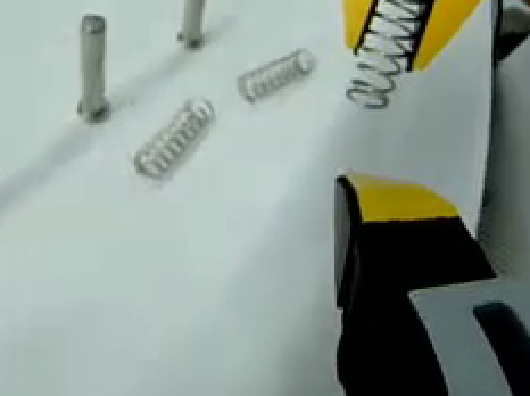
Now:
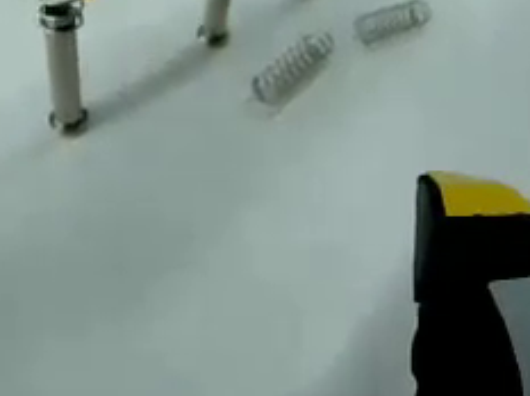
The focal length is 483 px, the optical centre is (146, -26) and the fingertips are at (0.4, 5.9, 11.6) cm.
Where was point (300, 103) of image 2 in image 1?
[188, 171]
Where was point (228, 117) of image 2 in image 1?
[115, 192]
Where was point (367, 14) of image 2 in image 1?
[249, 72]
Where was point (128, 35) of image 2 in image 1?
[8, 121]
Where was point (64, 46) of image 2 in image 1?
out of view
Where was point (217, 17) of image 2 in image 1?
[94, 93]
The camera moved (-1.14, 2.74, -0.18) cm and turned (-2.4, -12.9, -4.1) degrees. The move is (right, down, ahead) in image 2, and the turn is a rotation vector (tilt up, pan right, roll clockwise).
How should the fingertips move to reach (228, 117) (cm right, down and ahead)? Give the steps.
In image 1: (115, 192)
Lens distortion: too large to triangulate
Estimated depth ≈ 20.1 cm
Right of the camera ≈ 3.5 cm
Down from the camera ≈ 6.2 cm
From the fingertips = (right, down, depth) - fingertips = (3.5, 6.2, 20.1) - (0.4, 5.9, 11.6) = (3.1, 0.3, 8.5) cm
Between the fingers? no
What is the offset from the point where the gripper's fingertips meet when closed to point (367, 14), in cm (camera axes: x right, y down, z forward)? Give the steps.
In image 1: (249, 72)
Lens distortion: significant, but it mostly cancels in the depth
With the camera's turn undone = (249, 72) rotated by (2.4, 12.9, 4.1) degrees = (362, 69)
Disparity in y = 69 - 14 = 55 px
Pixels from centre = 69 - (-26) = 95 px
Depth = (focal length × move down - pixels from centre × move ahead) / disparity = (483 × 2.74 - 95 × (-0.18)) / 55 = (1323.42 - (-17.1)) / 55 = 1340.52 / 55 = 24.4 cm
Right of the camera ≈ 12.0 cm
Down from the camera ≈ 2.2 cm
From the fingertips = (right, down, depth) - fingertips = (12.0, 2.2, 24.4) - (0.4, 5.9, 11.6) = (11.6, -3.7, 12.8) cm
Between the fingers? no
